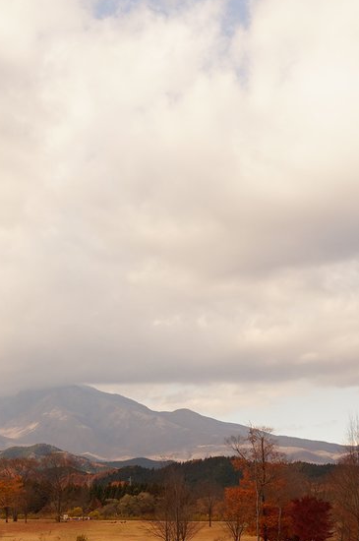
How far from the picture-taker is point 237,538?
6895cm

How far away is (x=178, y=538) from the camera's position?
2412 inches

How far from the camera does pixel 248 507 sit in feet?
230

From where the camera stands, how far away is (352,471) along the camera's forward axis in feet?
196
